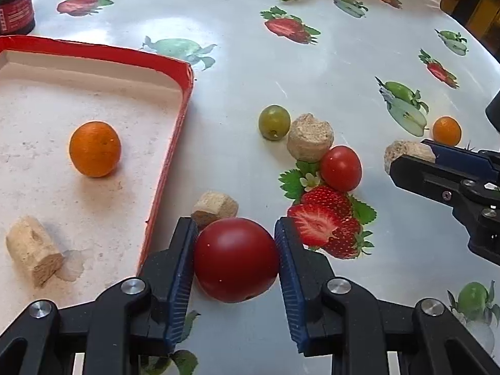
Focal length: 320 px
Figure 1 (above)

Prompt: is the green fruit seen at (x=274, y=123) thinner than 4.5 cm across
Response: yes

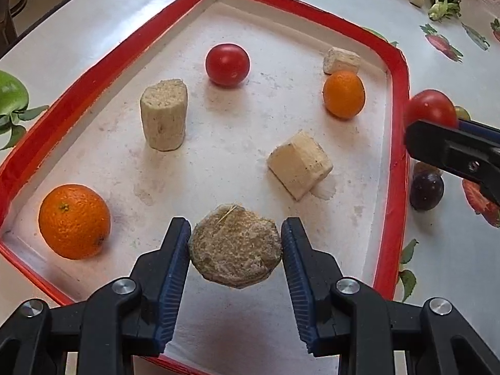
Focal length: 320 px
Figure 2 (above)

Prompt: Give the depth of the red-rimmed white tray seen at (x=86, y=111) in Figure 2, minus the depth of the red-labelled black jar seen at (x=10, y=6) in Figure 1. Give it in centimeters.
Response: -6.2 cm

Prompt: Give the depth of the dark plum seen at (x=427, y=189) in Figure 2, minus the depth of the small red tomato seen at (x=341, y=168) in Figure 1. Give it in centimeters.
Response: -3.3 cm

